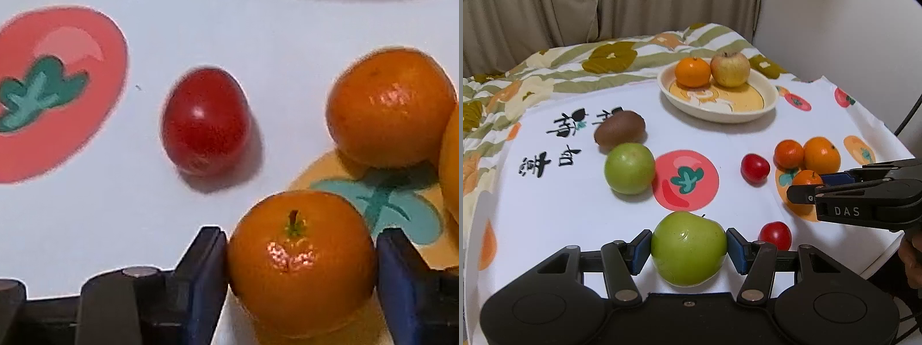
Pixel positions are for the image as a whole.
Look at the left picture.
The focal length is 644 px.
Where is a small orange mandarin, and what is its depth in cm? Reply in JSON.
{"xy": [302, 273], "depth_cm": 12.7}
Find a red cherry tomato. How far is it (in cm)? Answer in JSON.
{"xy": [206, 123], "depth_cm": 18.9}
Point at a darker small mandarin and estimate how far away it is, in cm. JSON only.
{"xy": [391, 106], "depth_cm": 18.3}
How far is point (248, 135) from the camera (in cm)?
19.4
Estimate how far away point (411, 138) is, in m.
0.18
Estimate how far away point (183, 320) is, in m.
0.10
